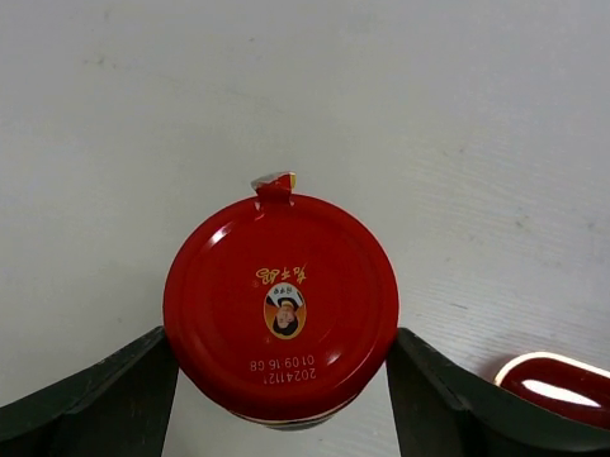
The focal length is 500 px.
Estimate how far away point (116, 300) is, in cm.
30.4
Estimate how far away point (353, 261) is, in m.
0.139
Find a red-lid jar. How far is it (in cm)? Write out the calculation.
Position in the image: (279, 296)
Edge pixels: (200, 226), (363, 388)
Apparent span = sqrt((363 - 200)**2 + (388 - 226)**2) = 230 px
Physical span ~ 6.5 cm
Depth = focal length * physical span / apparent span = 500 * 6.5 / 230 = 14.1 cm
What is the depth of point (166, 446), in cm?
28.7
